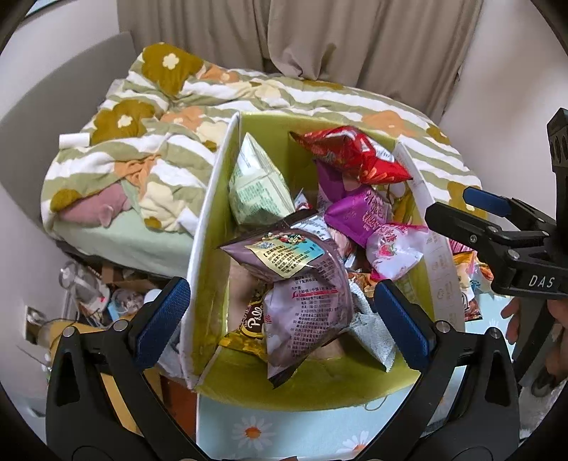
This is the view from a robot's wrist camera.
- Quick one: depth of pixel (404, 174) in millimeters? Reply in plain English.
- Pixel (404, 174) is at a depth of 242 mm.
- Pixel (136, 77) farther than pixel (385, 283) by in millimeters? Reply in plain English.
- Pixel (136, 77) sits deeper in the scene than pixel (385, 283), by 556 mm.
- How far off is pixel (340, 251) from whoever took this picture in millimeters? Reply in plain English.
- The camera is separated from pixel (340, 251) by 247 mm.
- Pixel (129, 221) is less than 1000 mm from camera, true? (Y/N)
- Y
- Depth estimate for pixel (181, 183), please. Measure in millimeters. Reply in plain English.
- The distance from the camera to pixel (181, 183) comes out to 521 mm.
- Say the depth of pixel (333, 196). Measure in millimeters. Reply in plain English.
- Pixel (333, 196) sits 274 mm from the camera.
